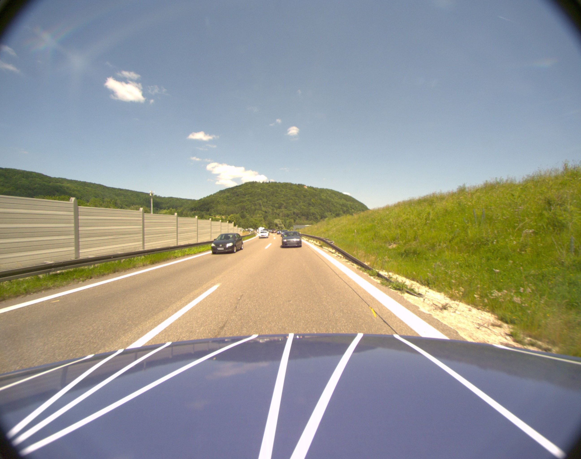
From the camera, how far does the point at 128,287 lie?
21.3 ft

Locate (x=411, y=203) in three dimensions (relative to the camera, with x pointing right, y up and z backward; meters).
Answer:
(12.89, 3.04, -21.91)

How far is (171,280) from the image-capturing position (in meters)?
7.40

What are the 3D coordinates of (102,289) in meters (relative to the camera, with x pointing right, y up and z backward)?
(-5.92, -1.81, -6.37)

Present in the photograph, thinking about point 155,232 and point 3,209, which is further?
point 155,232

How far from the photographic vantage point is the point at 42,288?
6.01 metres

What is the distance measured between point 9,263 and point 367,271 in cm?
1207

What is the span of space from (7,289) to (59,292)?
3.17 ft

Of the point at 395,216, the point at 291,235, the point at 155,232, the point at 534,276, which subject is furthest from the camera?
the point at 291,235

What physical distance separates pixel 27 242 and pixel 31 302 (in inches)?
145

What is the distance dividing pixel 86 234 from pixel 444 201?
2021 centimetres

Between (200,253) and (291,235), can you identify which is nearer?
(200,253)

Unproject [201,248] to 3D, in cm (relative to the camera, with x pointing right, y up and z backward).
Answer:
(-745, -142, -1686)

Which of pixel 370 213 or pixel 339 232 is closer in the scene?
pixel 370 213

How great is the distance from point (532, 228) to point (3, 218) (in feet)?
54.3

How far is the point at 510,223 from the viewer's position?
7381mm

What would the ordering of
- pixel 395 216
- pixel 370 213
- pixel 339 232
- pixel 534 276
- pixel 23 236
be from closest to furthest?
pixel 534 276
pixel 23 236
pixel 395 216
pixel 370 213
pixel 339 232

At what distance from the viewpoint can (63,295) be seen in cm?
585

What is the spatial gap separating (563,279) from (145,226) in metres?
17.7

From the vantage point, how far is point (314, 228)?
4740 cm

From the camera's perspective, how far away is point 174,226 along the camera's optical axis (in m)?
16.6

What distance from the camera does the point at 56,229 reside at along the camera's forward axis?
8236 mm

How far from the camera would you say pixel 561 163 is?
10803 mm
